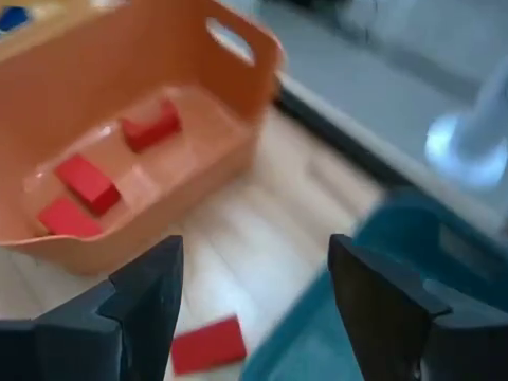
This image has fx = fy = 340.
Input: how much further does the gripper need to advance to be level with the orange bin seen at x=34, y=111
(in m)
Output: About 0.26 m.
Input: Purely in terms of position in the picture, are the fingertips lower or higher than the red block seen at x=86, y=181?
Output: Lower.
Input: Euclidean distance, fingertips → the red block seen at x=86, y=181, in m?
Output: About 0.26 m.
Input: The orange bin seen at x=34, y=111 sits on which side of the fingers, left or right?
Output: Left.
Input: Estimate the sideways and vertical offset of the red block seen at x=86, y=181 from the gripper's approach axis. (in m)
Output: 0.14 m left and 0.05 m down.
